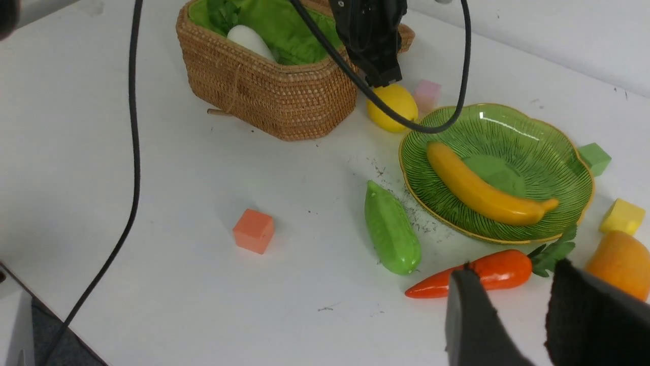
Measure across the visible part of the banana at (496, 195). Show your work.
True span ~ 15.5 cm
Opposite edges: (430, 163), (542, 218)
Span in the image = sqrt((542 - 430)**2 + (218 - 163)**2) = 125 px
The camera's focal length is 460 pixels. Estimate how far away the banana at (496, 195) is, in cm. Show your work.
Depth = focal length * true span / span in the image = 460 * 15.5 / 125 = 57.0 cm
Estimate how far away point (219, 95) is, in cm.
69.8
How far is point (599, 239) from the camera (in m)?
0.586
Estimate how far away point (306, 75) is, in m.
0.593
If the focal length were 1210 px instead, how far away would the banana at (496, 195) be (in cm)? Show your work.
Depth = focal length * true span / span in the image = 1210 * 15.5 / 125 = 150.0 cm
